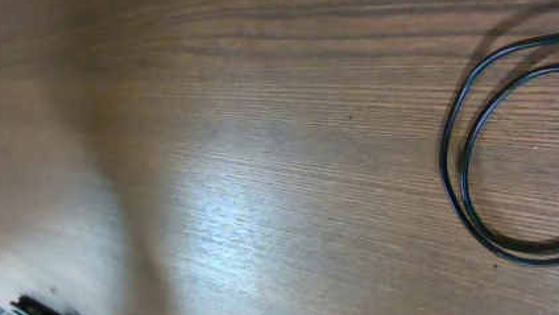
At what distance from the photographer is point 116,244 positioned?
1.323 feet

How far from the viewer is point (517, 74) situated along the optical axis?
19.3 centimetres

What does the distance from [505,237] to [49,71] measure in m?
0.379

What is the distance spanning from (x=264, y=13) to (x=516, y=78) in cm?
13.1

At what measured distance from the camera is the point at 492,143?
0.205 meters

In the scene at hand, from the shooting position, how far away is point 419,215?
233mm

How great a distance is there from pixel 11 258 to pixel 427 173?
1.940 ft

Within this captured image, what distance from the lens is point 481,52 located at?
0.197 metres

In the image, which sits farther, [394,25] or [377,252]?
[377,252]

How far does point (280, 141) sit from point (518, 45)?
0.429 ft

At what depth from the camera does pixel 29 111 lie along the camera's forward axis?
420 mm

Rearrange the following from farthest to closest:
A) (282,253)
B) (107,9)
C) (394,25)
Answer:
(107,9) → (282,253) → (394,25)

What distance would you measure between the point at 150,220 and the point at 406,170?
226mm

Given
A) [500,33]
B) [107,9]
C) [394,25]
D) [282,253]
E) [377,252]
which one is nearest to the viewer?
[500,33]

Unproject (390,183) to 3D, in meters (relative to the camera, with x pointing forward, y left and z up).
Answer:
(0.236, -0.059, -0.015)

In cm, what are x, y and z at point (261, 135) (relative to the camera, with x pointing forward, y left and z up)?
(27.3, 1.2, 1.4)

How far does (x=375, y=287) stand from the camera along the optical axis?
26.0 centimetres

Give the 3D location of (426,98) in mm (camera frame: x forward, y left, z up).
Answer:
(214, -70, 28)

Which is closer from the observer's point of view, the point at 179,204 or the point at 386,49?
the point at 386,49

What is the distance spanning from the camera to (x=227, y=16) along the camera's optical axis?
0.261 metres

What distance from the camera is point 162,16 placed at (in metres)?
0.288

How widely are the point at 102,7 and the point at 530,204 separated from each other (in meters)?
0.303

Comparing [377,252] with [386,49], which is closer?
[386,49]
